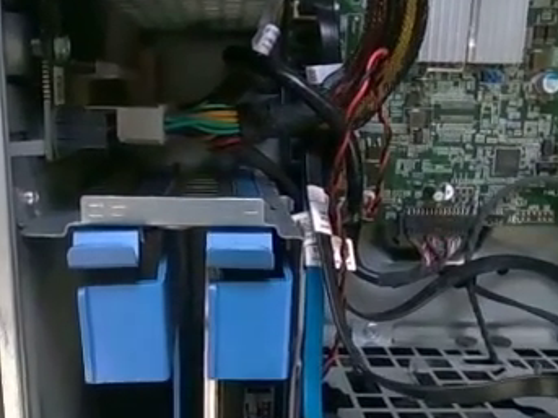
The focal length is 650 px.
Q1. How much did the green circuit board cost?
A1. Can't tell from the photo.

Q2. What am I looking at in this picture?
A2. It shows the inside of a computer, with blue plastic drive holders on the left, a green circuit board at the upper right, and black and coloured cables running between them.

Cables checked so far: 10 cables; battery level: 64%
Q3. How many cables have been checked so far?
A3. So far, 10 cables have been checked.

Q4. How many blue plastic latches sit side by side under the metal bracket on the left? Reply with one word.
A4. Two

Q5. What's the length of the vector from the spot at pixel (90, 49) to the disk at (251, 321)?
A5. 85 mm.

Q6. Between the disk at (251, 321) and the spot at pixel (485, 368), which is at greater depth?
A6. The spot at pixel (485, 368).

